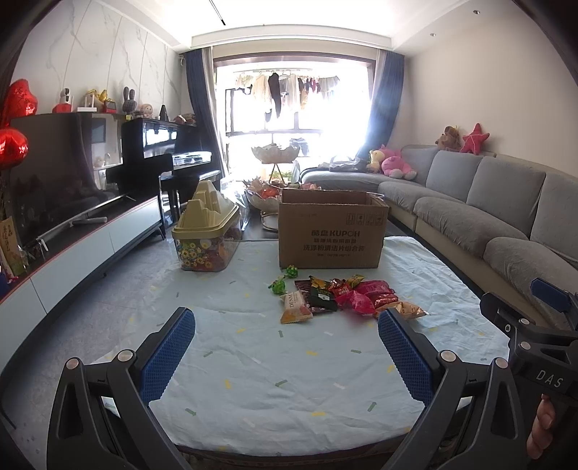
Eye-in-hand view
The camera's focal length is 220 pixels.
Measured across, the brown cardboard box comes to 22.8 centimetres.
